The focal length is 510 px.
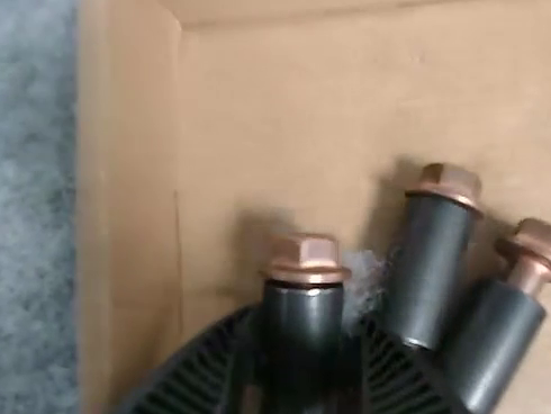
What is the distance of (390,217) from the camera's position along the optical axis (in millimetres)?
136

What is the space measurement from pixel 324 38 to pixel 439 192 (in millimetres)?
61

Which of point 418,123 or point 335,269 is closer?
point 335,269

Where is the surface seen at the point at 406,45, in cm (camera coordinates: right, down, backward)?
(3.9, -4.7, -14.8)

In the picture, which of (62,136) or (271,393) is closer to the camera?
(271,393)

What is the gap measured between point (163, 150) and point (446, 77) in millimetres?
82

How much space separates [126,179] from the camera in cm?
11.4

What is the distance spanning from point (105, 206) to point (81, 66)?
0.03m

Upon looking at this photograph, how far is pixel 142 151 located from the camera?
4.82 inches

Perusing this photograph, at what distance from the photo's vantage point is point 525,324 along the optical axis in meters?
0.11

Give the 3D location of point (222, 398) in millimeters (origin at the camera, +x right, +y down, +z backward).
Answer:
(-10, 35, -92)

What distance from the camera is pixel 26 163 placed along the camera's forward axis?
0.15 metres

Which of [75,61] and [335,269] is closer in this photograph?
[335,269]

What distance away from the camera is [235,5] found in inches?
5.68

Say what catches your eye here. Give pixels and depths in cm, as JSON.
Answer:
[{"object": "held sleeve", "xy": [300, 343], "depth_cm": 10.7}, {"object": "copper held bolt", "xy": [304, 260], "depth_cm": 10.7}, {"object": "cardboard box", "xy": [132, 180], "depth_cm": 11.6}]

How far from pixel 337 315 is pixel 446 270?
0.096 ft

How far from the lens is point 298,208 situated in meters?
0.14

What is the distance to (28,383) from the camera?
137 mm
